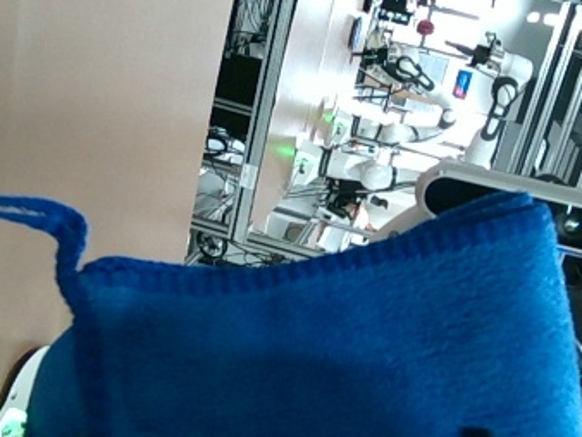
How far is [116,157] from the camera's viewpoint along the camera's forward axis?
108.8 cm

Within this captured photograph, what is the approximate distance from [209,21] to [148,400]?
128.7 cm

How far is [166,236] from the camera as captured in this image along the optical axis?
4.697 feet

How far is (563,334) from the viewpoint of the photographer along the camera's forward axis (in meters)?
0.158

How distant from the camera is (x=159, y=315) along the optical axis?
0.156m

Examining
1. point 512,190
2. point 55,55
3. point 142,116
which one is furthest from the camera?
point 142,116

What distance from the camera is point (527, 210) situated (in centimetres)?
16.4

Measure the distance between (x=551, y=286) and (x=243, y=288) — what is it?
75mm

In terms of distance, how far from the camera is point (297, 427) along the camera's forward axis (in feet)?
0.499

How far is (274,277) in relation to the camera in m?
0.161

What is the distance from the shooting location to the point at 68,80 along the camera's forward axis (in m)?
0.884

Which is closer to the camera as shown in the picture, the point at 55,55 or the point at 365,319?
the point at 365,319

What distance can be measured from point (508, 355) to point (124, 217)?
3.583ft

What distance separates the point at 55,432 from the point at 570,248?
20.1cm

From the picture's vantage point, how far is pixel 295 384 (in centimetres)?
15.5

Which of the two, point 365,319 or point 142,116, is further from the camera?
point 142,116

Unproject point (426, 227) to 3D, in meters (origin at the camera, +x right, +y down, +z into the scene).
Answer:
(0.034, 0.002, 0.167)

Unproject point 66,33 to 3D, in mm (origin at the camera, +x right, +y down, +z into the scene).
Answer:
(-280, -232, 851)

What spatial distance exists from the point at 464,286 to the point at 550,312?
0.022 metres

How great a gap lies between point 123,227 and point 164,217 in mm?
196

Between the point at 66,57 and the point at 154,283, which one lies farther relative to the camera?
the point at 66,57

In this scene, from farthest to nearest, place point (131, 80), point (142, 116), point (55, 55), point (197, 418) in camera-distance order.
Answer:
point (142, 116)
point (131, 80)
point (55, 55)
point (197, 418)

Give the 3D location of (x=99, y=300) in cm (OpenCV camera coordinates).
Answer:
(-4.3, 1.9, 15.4)
